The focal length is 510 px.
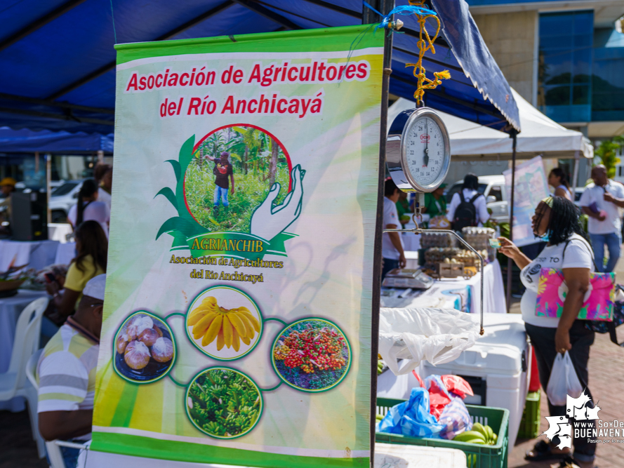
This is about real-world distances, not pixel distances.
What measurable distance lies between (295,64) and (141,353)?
112 centimetres

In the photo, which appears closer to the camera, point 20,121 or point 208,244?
point 208,244

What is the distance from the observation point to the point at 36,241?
7.81m

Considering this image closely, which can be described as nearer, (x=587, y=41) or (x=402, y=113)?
(x=402, y=113)

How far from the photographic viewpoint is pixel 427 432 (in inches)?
91.9

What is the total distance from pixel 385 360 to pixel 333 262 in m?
0.69

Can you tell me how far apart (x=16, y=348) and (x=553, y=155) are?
8.64 metres

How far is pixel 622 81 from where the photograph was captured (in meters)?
26.0

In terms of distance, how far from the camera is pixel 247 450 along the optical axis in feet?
5.44

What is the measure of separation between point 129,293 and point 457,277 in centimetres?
402

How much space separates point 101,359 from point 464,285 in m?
3.64

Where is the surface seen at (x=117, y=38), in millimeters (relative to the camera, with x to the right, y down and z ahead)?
(-1396, -1407, 3629)

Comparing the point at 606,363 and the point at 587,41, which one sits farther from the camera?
the point at 587,41

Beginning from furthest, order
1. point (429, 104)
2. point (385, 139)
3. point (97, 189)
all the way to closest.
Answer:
point (97, 189), point (429, 104), point (385, 139)

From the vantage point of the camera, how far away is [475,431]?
8.10 feet

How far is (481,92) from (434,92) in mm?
1737

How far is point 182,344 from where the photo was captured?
68.2 inches

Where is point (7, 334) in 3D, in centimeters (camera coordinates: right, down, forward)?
(-255, 84, 422)

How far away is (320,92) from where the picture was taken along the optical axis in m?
1.61

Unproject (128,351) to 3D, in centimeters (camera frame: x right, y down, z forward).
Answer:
(-65, 42, 180)

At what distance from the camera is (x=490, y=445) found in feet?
7.30

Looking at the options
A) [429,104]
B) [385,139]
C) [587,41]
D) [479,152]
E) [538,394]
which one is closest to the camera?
[385,139]

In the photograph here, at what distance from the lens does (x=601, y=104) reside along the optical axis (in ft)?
86.2
